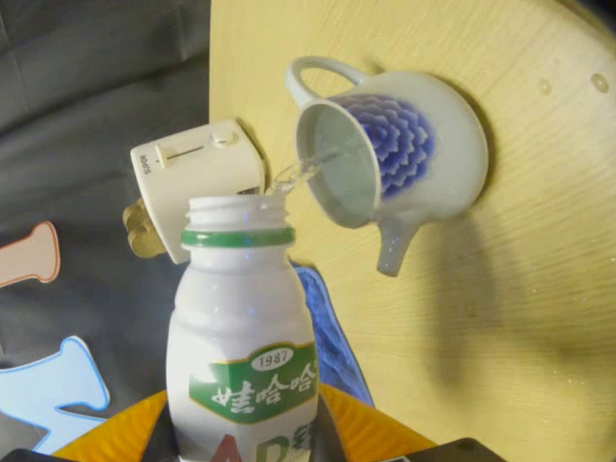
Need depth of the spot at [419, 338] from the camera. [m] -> 0.237
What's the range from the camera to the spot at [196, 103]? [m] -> 0.691
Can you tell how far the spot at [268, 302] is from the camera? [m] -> 0.087
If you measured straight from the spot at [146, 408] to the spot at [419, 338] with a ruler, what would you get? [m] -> 0.215
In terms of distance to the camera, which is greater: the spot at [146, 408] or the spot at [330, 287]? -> spot at [330, 287]
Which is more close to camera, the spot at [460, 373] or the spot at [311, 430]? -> spot at [311, 430]
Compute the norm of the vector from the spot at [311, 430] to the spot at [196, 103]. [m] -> 0.798
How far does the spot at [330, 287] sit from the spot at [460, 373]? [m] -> 0.206
